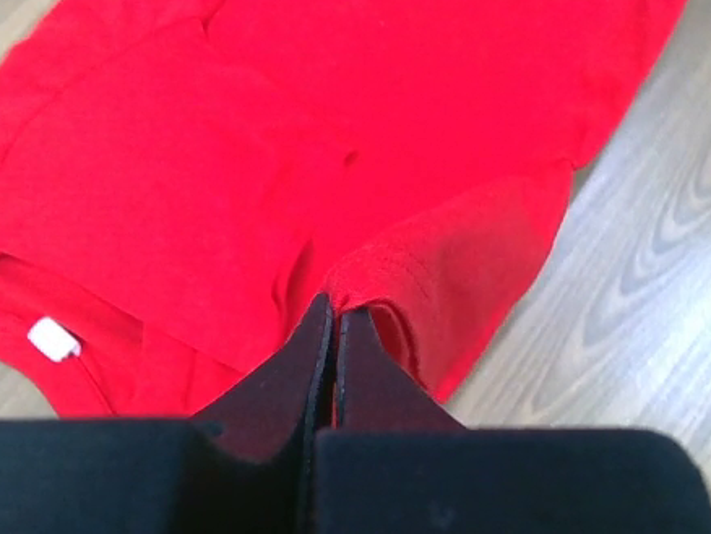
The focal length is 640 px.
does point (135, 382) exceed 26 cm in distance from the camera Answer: Yes
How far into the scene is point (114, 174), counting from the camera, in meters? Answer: 0.386 m
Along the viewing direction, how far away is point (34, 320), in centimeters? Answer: 37.9 cm
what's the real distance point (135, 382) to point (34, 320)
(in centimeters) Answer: 7.4 cm
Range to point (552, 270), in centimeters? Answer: 35.4 cm
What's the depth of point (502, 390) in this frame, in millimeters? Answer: 348 mm
